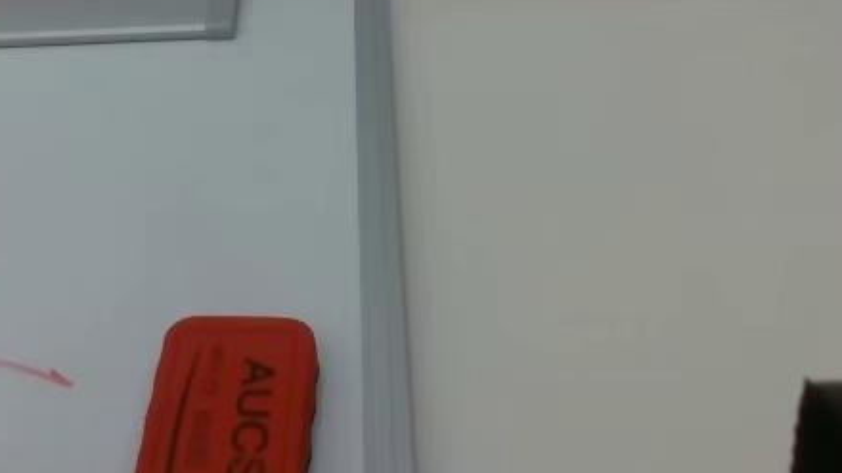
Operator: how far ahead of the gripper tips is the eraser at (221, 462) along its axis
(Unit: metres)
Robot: 0.218
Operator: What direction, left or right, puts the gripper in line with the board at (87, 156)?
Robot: left
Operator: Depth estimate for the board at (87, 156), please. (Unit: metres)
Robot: 0.520
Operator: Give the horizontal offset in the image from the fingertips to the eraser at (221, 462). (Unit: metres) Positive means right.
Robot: -0.028
